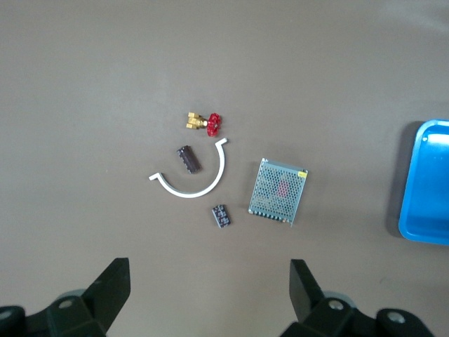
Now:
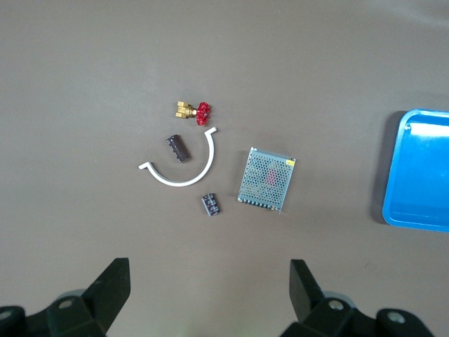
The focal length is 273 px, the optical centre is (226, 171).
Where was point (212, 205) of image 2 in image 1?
[223, 217]
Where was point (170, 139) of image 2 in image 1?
[181, 150]
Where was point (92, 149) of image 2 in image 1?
[103, 160]
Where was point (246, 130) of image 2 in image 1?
[257, 141]
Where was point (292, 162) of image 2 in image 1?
[305, 174]
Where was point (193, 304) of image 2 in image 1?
[202, 317]
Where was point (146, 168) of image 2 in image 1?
[156, 178]
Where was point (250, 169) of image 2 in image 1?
[261, 181]
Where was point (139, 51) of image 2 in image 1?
[150, 63]
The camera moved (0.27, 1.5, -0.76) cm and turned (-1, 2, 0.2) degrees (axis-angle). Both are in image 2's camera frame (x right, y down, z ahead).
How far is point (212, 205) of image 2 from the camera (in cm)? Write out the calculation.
Match in image 1: (223, 217)
Lens distortion: small
Without the rotation = (223, 217) rotated by (1, -2, -0.2) degrees = (214, 212)
Parallax in y = 212 - 205 = 7 px, too small to triangulate
Estimated depth ≈ 63.1 cm
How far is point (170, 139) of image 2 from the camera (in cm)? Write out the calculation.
Match in image 1: (181, 150)
Lens distortion: small
Without the rotation = (181, 150) rotated by (1, -2, -0.2) degrees = (171, 145)
Parallax in y = 145 - 139 = 6 px, too small to triangulate
Estimated depth ≈ 61.3 cm
